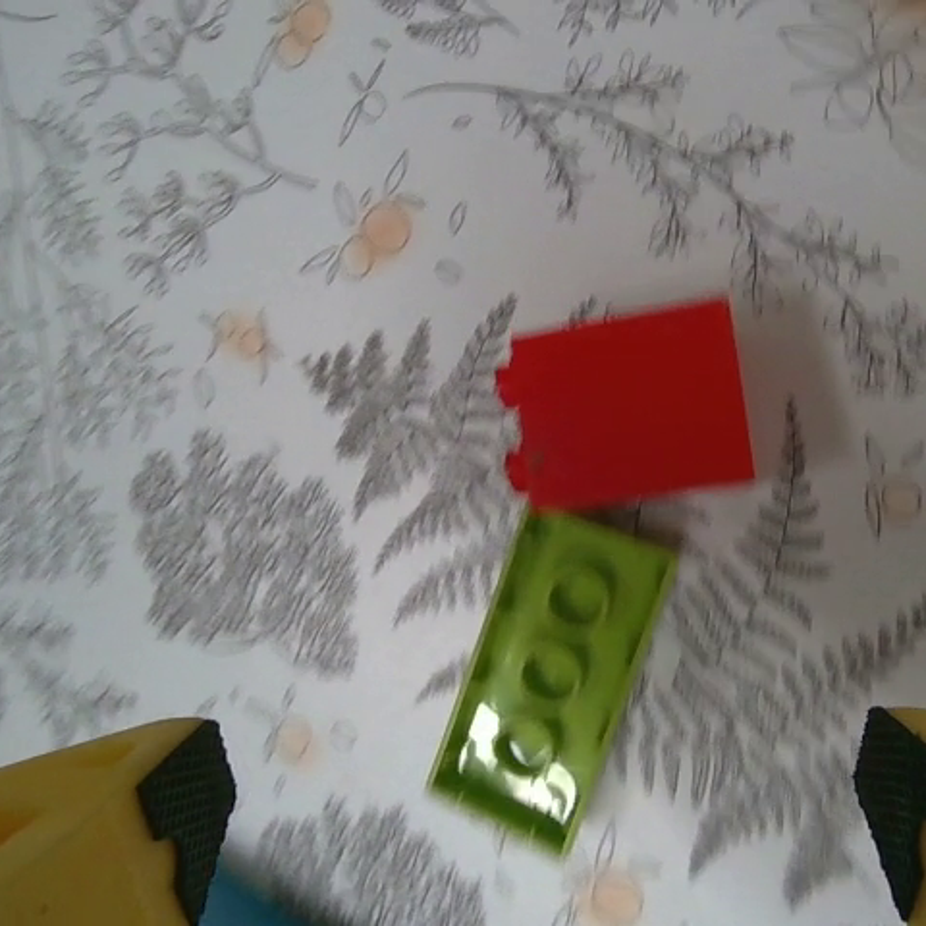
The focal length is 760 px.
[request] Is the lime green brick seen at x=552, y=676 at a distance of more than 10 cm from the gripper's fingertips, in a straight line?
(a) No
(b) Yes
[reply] (a) No
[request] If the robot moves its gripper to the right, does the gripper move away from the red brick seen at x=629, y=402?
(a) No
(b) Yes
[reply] (a) No
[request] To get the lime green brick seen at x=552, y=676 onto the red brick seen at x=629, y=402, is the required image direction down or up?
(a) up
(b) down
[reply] (a) up
